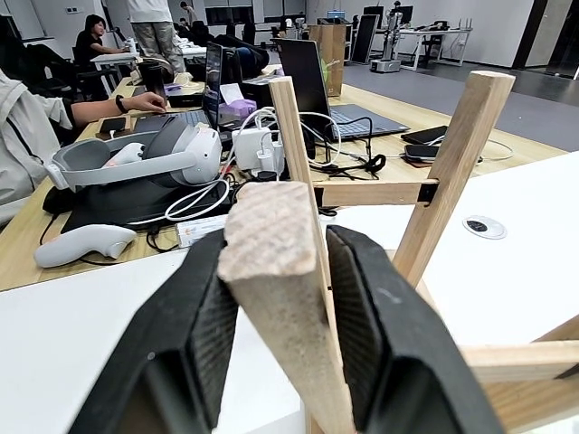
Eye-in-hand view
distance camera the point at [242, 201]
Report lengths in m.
0.090 m

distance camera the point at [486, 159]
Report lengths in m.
0.626 m

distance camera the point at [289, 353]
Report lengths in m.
0.090 m

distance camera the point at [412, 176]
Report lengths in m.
0.580 m

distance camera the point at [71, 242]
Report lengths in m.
0.375 m

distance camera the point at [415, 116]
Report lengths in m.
0.914 m

